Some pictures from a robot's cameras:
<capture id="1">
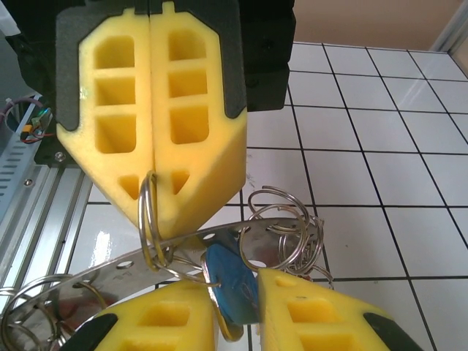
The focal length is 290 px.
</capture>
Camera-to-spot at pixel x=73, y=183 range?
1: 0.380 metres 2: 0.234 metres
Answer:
1: 0.380 metres
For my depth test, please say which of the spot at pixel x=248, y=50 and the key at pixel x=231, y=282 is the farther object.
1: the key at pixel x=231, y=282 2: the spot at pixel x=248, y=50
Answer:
2: the spot at pixel x=248, y=50
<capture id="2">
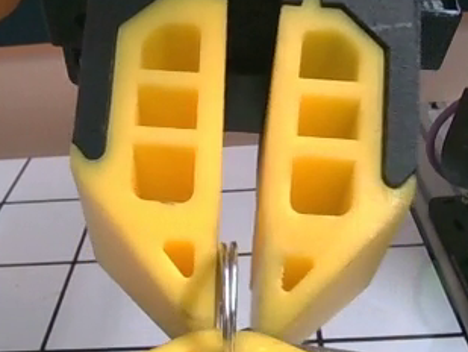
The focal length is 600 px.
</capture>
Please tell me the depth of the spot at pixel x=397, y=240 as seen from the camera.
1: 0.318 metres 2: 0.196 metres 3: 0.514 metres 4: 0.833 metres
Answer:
3: 0.514 metres
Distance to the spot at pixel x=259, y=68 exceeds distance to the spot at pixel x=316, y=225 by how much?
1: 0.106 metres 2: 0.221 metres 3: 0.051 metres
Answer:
3: 0.051 metres
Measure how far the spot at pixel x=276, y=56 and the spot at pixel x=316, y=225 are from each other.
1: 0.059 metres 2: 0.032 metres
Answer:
2: 0.032 metres
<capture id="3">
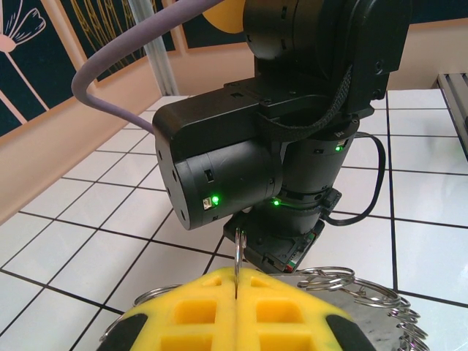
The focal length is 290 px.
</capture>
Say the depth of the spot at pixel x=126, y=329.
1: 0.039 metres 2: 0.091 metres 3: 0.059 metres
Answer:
3: 0.059 metres
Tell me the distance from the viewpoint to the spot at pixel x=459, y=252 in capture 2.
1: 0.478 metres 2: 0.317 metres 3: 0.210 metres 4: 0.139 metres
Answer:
1: 0.478 metres
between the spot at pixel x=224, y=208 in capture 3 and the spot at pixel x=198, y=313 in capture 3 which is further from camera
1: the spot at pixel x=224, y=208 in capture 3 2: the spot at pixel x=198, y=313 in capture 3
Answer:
1: the spot at pixel x=224, y=208 in capture 3
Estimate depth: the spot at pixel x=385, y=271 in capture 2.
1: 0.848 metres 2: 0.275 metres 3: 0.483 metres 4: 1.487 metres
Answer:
3: 0.483 metres
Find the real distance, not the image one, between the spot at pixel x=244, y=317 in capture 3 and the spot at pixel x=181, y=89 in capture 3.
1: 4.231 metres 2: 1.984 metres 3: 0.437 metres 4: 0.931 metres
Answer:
4: 0.931 metres
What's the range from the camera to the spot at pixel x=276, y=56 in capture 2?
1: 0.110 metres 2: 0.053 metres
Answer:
1: 0.110 metres
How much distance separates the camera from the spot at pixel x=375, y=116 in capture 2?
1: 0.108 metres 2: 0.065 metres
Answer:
1: 0.108 metres
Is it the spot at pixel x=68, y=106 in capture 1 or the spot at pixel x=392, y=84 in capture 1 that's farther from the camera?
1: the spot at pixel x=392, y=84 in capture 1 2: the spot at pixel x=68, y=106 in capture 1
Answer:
1: the spot at pixel x=392, y=84 in capture 1
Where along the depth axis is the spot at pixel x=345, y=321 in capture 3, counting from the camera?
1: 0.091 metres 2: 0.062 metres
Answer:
2: 0.062 metres
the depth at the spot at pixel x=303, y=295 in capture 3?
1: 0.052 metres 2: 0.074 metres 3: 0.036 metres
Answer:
2: 0.074 metres
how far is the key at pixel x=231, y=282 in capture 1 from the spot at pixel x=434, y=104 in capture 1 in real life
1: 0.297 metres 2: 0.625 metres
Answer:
2: 0.625 metres
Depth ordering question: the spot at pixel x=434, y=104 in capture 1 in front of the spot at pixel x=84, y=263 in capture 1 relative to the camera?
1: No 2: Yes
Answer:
1: No
